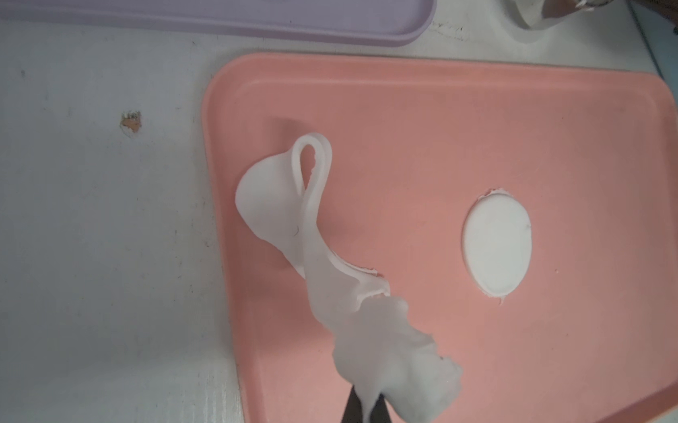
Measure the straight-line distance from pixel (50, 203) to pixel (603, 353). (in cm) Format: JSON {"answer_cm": 38.5}
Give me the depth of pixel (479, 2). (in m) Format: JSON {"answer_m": 0.218}
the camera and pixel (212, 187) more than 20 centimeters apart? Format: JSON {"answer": false}
